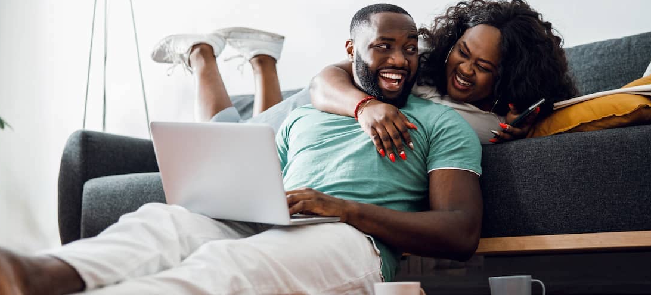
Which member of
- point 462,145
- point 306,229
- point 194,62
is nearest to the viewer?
point 306,229

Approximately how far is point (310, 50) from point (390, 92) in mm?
1326

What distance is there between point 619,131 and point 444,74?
546 mm

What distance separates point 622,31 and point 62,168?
218 centimetres

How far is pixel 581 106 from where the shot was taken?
155cm

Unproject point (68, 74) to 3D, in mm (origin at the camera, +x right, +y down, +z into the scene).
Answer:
(-1549, -443, 3590)

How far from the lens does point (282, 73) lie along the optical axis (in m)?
3.02

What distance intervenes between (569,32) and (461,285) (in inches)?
43.8

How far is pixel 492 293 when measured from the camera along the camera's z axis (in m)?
1.22

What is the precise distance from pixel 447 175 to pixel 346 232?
1.08ft

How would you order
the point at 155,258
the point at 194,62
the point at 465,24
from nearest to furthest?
the point at 155,258 → the point at 465,24 → the point at 194,62

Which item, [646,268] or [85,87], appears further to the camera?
[85,87]

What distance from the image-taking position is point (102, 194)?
2054 mm

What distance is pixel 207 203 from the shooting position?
127 cm

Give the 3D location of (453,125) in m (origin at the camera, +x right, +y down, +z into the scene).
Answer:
(0.33, -0.06, 1.53)

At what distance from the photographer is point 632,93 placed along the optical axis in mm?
1483

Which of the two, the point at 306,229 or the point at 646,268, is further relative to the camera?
the point at 646,268

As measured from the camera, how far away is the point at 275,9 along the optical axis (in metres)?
3.09

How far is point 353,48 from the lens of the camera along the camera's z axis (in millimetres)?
1863

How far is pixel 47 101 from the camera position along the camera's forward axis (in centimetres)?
363

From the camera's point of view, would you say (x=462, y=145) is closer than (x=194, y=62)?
Yes

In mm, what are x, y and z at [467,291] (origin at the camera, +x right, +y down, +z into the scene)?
(565, 575, 2368)

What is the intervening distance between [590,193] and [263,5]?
2129 mm
